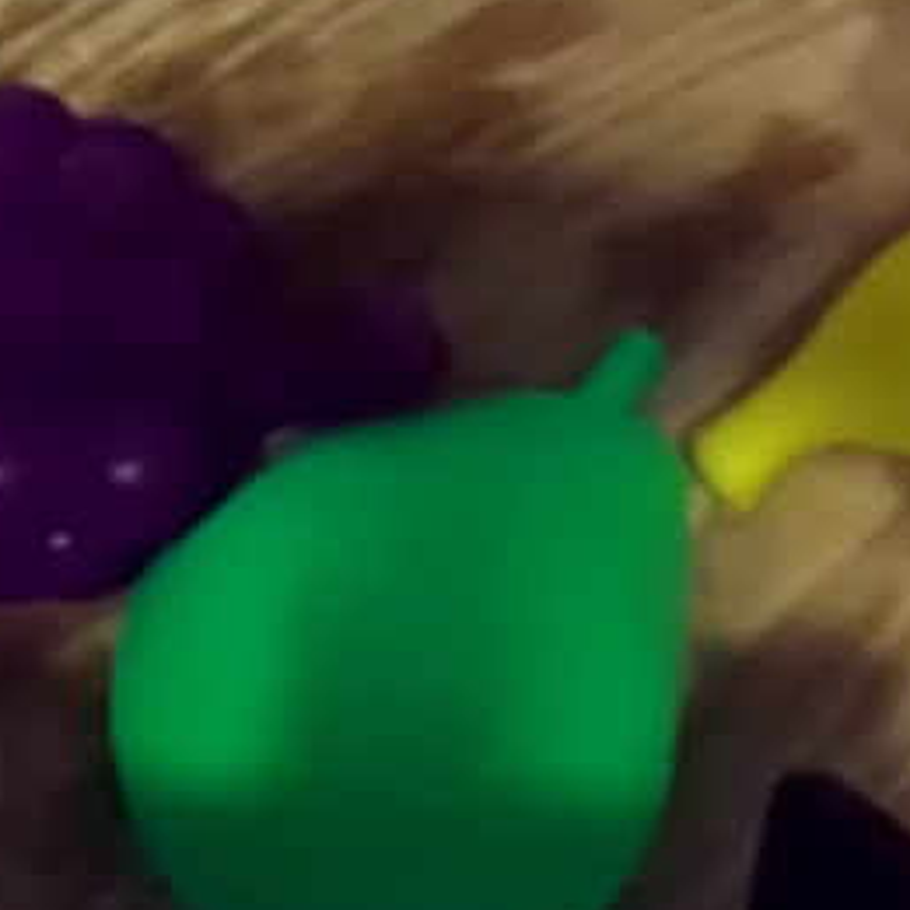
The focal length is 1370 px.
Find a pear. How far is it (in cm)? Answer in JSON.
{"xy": [400, 645], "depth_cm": 13.4}
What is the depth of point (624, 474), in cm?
15.3
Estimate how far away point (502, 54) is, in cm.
18.8
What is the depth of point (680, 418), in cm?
18.4
